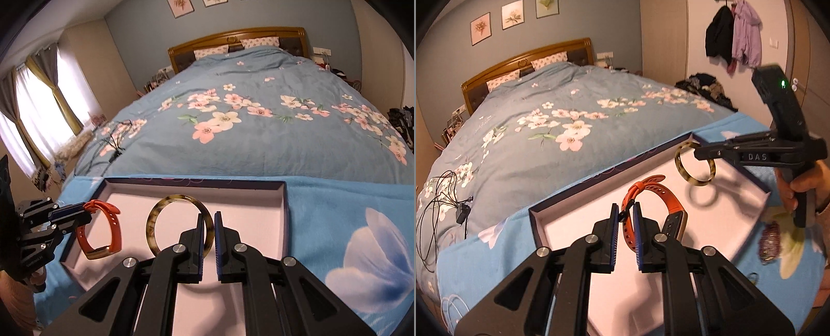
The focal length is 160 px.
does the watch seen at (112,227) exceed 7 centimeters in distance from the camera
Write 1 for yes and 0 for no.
1
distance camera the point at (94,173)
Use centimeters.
Approx. 59 centimeters
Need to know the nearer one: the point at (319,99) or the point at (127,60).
The point at (319,99)
